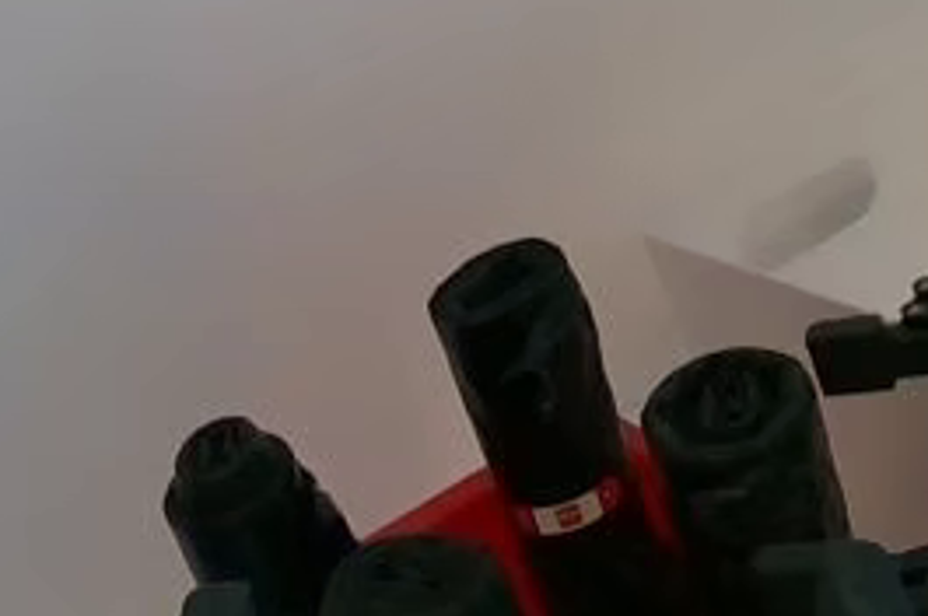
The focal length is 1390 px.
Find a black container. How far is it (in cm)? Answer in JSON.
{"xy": [513, 313], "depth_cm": 39.2}
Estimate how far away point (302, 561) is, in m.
0.36
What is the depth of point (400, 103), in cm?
54.8
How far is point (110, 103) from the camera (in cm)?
49.4
